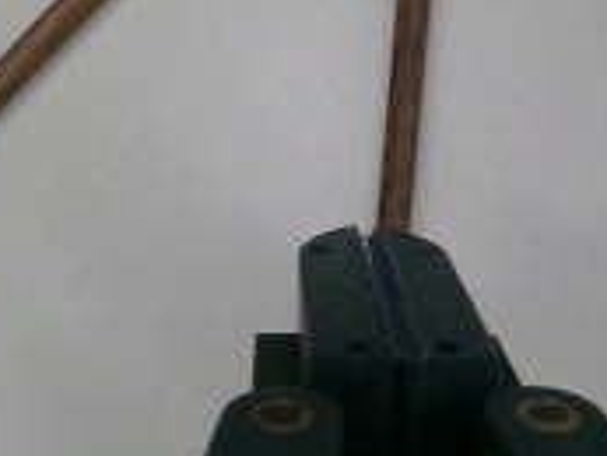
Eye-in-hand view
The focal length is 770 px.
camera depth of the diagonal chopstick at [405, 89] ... 5.9 in.
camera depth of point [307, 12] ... 6.3 in.
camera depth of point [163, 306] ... 5.9 in.
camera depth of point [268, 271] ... 5.8 in.
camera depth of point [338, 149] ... 5.9 in.
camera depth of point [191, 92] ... 6.3 in.
